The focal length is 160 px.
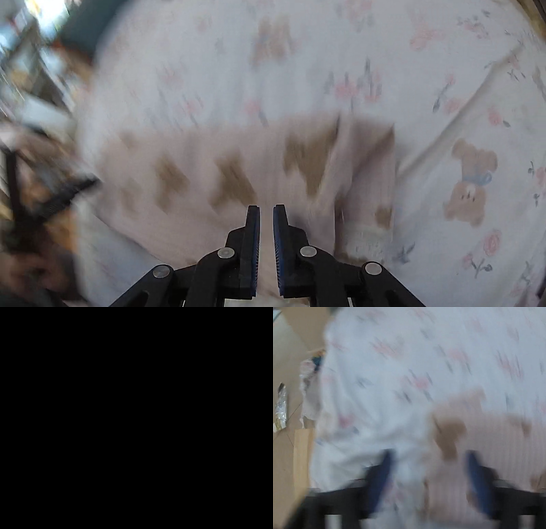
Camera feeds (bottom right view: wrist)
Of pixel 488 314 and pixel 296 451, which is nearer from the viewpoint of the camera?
pixel 488 314

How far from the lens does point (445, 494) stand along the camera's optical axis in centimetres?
14.4

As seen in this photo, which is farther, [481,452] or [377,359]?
[377,359]

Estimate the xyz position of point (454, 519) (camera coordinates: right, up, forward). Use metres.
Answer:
(0.043, -0.105, 0.135)

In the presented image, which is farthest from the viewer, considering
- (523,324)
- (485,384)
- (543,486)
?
(523,324)

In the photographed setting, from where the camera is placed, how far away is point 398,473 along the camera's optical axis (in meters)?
0.15

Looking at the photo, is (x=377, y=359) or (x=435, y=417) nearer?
(x=435, y=417)

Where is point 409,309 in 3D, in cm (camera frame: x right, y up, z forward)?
(-0.6, 20.3, 25.0)

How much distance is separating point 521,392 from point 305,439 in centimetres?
71.7

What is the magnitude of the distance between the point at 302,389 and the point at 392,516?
0.77 m

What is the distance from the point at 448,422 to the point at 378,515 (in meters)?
0.12

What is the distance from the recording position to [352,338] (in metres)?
0.22

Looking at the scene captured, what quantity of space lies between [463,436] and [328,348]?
0.754 feet

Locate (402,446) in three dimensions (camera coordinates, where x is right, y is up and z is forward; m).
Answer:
(-0.007, -0.029, 0.163)

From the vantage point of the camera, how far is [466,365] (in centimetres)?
20.1

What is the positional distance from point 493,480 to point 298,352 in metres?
1.18

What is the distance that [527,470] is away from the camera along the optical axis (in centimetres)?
13.7

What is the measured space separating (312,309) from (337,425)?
23.38 inches

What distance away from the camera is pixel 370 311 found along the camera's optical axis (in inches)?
9.85

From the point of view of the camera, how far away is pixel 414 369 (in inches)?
7.83

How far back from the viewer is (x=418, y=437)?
0.17 meters

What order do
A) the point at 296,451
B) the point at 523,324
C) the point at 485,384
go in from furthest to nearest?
the point at 296,451, the point at 523,324, the point at 485,384

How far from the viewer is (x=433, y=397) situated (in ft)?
0.60
